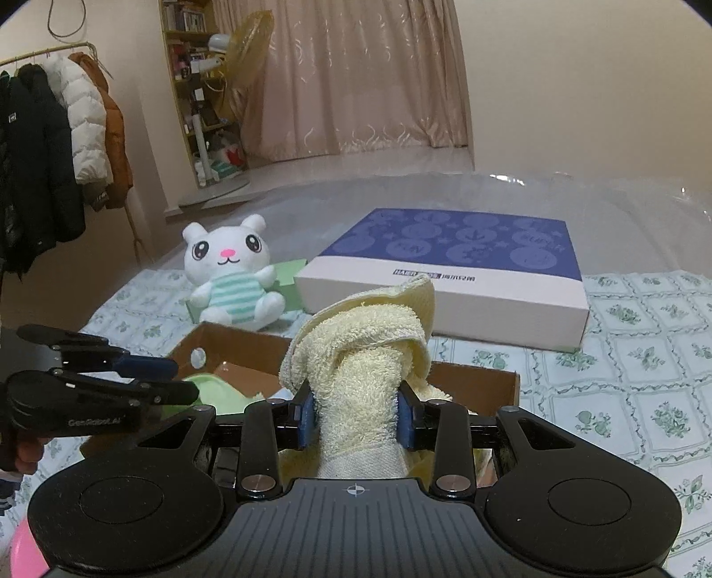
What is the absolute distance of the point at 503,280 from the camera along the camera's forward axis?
0.340 meters

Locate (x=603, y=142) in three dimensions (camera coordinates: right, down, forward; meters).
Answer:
(0.853, -0.567, 0.797)

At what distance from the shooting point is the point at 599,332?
31.3 cm

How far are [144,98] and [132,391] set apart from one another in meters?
1.753

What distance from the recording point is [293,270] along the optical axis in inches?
18.82

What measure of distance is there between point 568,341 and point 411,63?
1741 millimetres

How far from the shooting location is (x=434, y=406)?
0.307 ft

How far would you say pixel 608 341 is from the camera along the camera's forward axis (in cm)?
30.0

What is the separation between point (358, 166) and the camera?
1430mm

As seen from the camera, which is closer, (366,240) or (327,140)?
(366,240)

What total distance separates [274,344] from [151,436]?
25.7cm

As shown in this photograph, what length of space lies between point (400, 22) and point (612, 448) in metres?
1.980

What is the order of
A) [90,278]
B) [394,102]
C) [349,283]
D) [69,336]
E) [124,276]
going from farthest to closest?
1. [394,102]
2. [124,276]
3. [90,278]
4. [349,283]
5. [69,336]

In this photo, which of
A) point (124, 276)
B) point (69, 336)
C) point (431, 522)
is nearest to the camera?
point (431, 522)

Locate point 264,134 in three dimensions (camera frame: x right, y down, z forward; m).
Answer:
(-0.581, -1.113, 1.873)

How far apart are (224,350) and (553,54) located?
4.039 feet

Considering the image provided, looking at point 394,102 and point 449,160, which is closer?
point 449,160

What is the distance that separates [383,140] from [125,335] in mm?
1712

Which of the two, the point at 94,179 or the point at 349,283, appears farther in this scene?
the point at 94,179

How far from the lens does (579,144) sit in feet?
2.757

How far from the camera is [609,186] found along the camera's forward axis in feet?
2.484

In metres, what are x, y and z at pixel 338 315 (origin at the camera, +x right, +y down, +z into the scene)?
(-0.007, 0.003, 0.141)

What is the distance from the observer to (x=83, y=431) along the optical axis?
0.397 feet
